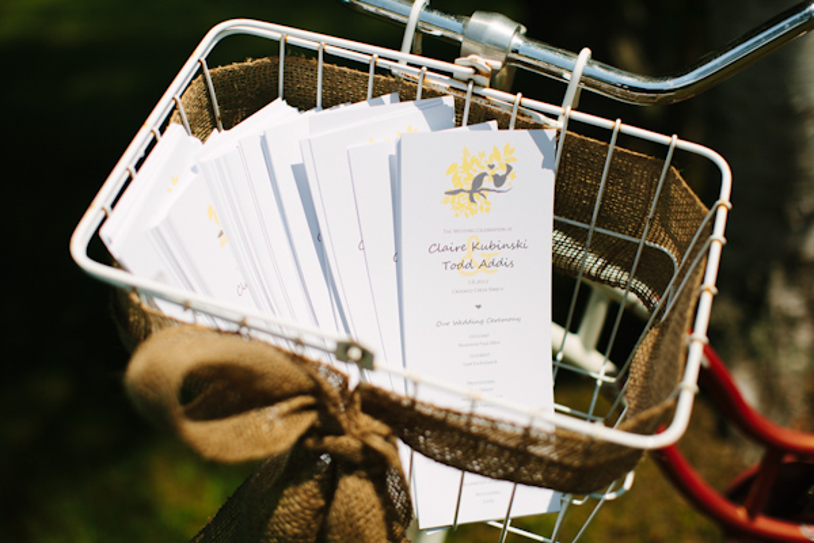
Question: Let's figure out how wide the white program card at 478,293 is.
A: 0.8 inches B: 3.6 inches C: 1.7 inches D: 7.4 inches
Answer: B

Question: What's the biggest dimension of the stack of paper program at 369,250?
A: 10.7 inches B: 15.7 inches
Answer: A

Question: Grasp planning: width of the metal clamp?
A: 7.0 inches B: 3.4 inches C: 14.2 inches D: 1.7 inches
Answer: D

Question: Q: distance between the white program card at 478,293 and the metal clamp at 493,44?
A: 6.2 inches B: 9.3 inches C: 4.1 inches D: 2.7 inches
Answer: A

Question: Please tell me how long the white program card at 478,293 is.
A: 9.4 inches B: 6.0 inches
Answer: A

